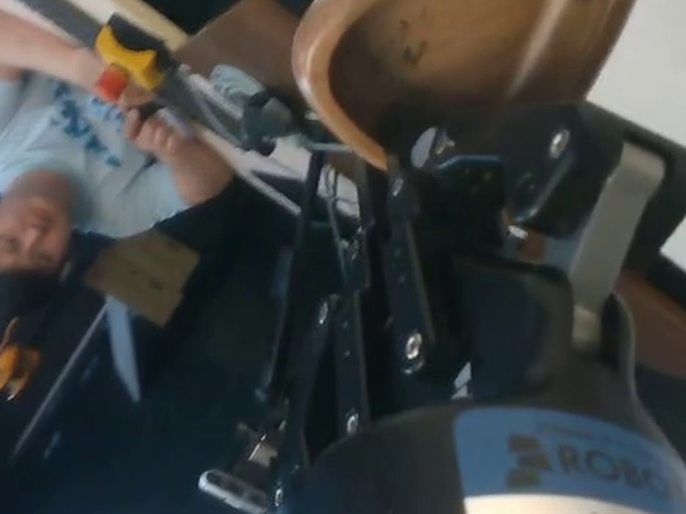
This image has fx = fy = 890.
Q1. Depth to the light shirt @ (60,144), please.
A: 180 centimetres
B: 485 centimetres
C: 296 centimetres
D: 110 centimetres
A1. A: 180 centimetres

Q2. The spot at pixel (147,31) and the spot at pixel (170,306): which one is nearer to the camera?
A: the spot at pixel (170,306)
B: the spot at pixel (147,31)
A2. B: the spot at pixel (147,31)

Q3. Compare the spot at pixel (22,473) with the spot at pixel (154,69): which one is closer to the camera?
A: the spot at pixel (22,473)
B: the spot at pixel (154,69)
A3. B: the spot at pixel (154,69)

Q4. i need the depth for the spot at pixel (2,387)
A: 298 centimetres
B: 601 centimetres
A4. A: 298 centimetres

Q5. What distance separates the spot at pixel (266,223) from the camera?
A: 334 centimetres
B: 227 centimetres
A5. A: 334 centimetres

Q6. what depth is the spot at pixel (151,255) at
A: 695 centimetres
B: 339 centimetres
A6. B: 339 centimetres

